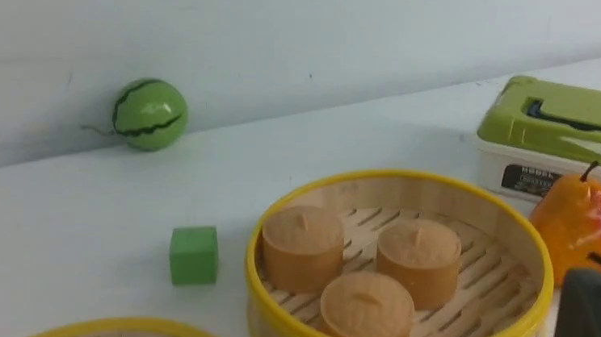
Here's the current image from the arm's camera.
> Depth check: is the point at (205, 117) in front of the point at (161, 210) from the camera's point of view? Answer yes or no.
No.
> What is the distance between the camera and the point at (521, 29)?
0.961 m.
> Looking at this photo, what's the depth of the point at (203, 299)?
0.590 m.
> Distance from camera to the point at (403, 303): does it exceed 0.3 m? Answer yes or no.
Yes.
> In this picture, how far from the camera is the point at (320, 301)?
0.533 m.
